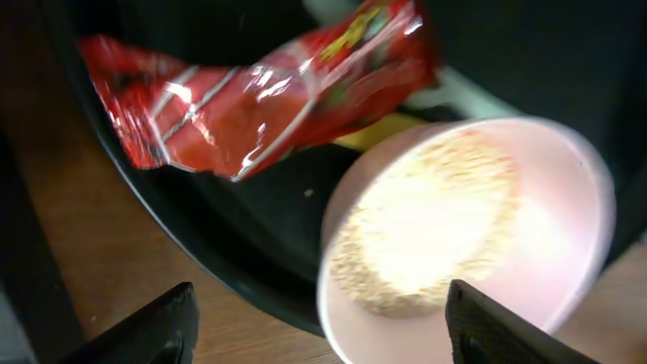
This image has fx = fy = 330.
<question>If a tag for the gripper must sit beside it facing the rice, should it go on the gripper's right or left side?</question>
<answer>right</answer>
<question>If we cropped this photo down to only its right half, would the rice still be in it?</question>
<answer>yes</answer>
